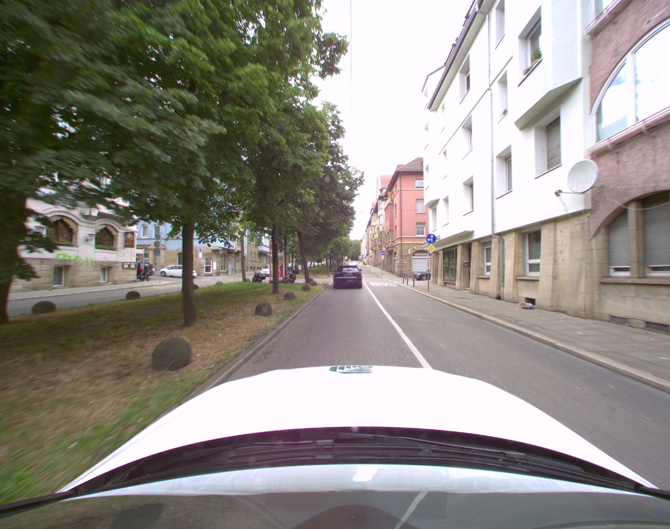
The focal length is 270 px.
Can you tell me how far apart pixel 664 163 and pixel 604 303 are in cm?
342

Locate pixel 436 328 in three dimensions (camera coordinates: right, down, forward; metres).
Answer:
(2.52, 1.56, 6.48)

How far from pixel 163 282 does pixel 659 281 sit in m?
29.6

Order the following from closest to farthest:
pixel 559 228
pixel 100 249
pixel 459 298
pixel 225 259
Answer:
pixel 559 228
pixel 459 298
pixel 100 249
pixel 225 259

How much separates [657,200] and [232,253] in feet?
142

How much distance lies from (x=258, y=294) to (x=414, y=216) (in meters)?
28.9

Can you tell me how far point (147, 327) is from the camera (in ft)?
19.1

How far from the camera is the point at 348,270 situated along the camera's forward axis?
17.3 m

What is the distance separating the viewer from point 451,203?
16684mm

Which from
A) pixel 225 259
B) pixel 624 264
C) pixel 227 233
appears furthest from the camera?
pixel 225 259

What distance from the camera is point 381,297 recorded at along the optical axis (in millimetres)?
12803

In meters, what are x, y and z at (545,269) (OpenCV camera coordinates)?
(7.00, 0.17, 8.51)

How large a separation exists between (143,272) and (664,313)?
102 ft

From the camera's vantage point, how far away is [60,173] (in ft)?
10.6

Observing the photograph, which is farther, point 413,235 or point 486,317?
point 413,235

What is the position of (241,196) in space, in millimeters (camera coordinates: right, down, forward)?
(-2164, -1566, 6344)

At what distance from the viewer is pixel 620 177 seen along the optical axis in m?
6.18

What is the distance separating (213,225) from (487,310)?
14.6 m

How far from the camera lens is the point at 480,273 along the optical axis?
527 inches

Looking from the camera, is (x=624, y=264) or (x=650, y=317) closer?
(x=650, y=317)

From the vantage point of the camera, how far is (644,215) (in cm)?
587

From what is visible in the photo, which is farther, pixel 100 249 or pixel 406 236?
pixel 406 236

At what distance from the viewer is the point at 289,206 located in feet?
45.5
